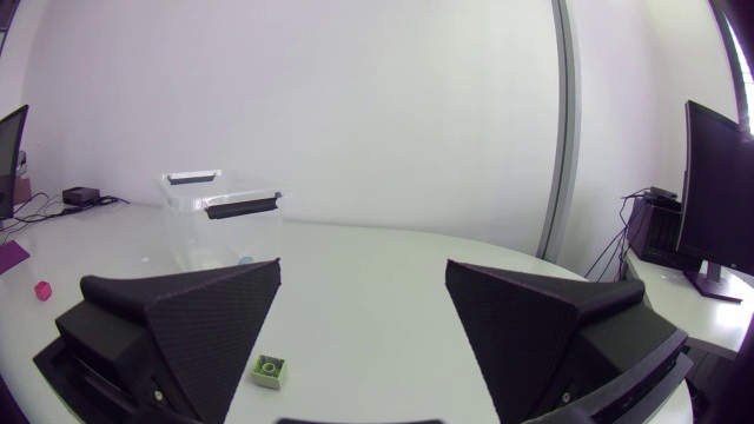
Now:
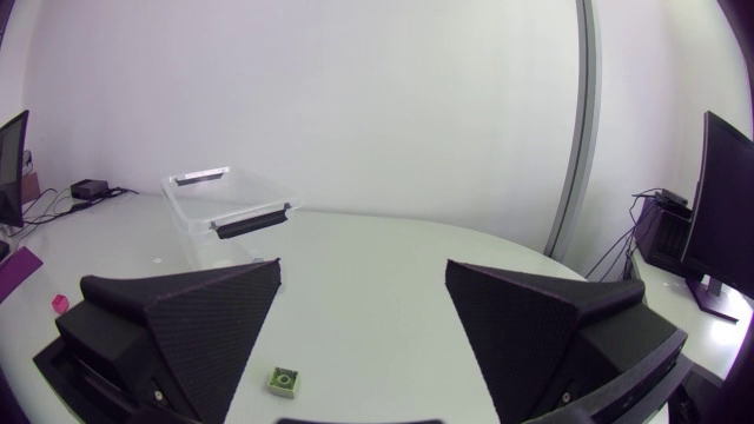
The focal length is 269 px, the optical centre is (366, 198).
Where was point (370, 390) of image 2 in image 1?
[364, 381]
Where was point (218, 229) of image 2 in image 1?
[209, 208]
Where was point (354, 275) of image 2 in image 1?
[343, 275]
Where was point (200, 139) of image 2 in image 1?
[193, 149]
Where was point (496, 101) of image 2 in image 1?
[480, 112]
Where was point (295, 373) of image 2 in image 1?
[281, 362]
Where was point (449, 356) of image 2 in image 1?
[446, 347]
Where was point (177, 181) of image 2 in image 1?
[170, 180]
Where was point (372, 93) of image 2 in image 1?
[361, 105]
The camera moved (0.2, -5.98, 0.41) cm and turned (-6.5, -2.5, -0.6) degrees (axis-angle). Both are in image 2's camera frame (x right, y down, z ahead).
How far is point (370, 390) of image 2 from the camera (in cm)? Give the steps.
Match in image 1: (364, 381)
Lens distortion: too large to triangulate
Estimated depth ≈ 26.8 cm
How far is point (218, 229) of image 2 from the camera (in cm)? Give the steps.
Match in image 1: (209, 208)
Lens distortion: too large to triangulate
Estimated depth ≈ 29.5 cm
